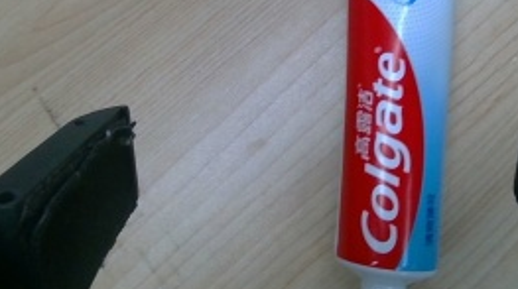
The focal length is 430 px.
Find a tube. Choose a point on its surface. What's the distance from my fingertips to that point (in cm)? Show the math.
Where the fingertips would meet: at (318, 122), depth ≈ 11.2 cm
Tube: at (394, 99), depth ≈ 15.3 cm
Forward = object depth − fingertip depth = 15.3 − 11.2 = 4.1 cm
Right of the fingertips ≈ 3.1 cm
Down from the fingertips ≈ -0.6 cm
Straight-line distance = √(forward² + right² + down²) = √(4.1² + 3.1² + (-0.6)²) = 5.2 cm
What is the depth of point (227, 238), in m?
0.19
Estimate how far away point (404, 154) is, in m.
0.15
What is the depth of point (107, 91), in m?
0.21
